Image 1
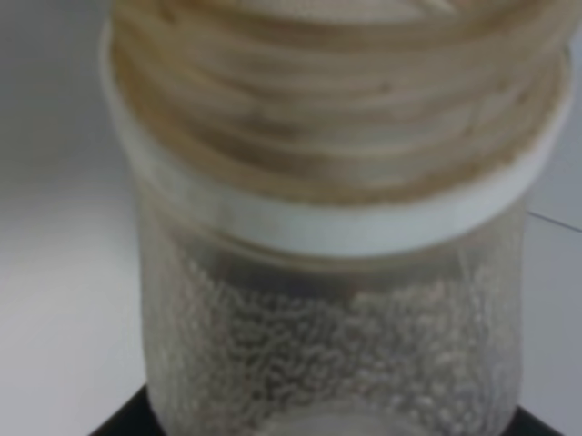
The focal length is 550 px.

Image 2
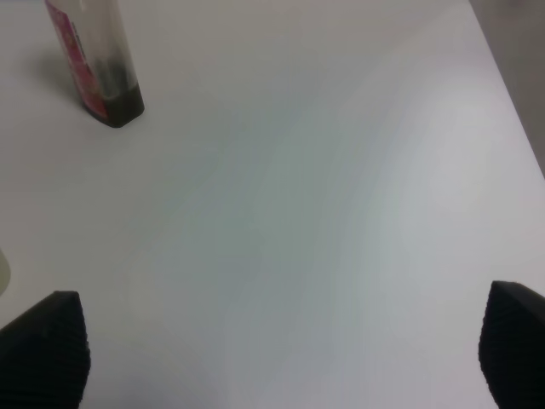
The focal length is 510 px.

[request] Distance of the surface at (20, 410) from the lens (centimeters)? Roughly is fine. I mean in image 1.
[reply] Around 22 cm
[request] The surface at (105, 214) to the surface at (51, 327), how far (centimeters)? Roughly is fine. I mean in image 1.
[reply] Around 5 cm
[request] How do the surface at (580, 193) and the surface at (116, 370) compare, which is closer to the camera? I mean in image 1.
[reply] The surface at (116, 370)
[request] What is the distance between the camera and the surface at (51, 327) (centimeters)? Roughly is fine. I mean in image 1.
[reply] Around 22 cm
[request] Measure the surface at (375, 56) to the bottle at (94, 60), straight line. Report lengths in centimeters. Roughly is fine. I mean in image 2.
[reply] Around 28 cm
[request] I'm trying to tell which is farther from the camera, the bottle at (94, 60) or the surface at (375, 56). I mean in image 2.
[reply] The surface at (375, 56)
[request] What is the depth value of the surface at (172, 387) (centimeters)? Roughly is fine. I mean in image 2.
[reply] Around 32 cm
